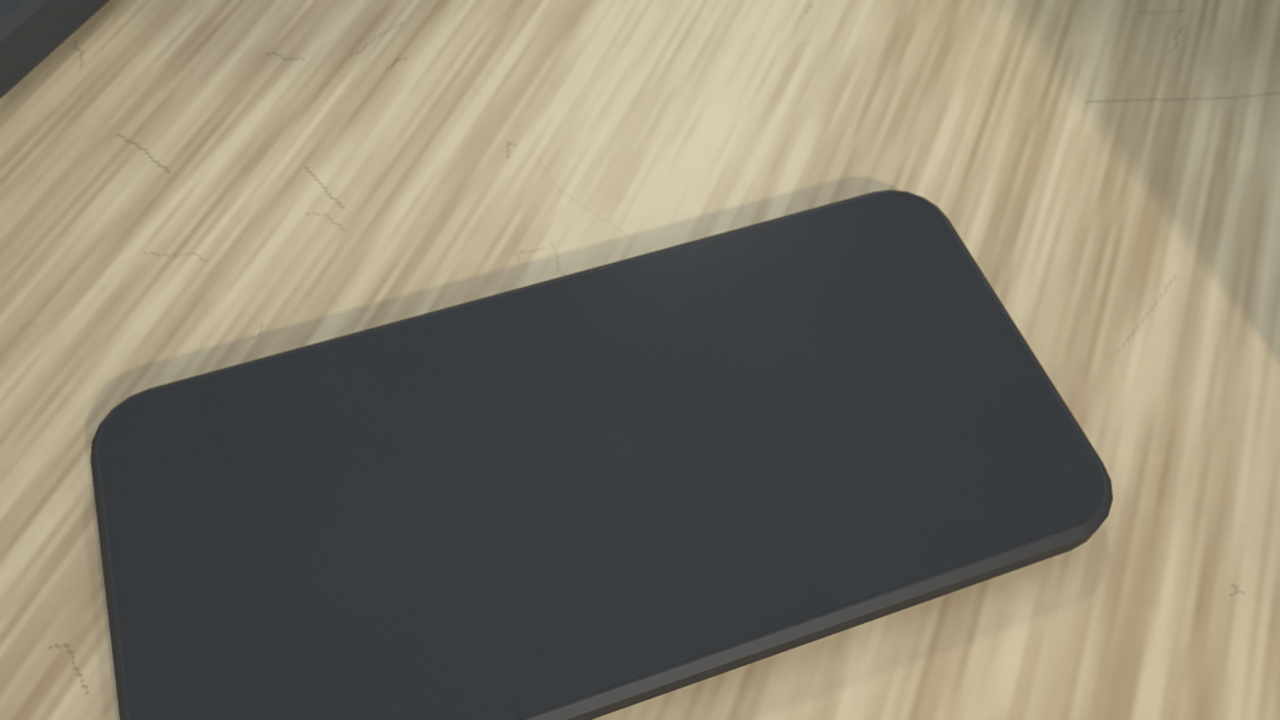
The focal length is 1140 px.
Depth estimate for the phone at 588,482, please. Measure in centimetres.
18.8 cm
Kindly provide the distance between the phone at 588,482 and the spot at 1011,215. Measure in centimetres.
10.6 cm
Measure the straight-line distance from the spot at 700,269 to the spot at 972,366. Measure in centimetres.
5.2 cm
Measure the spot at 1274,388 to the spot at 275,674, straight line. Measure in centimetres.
18.1 cm
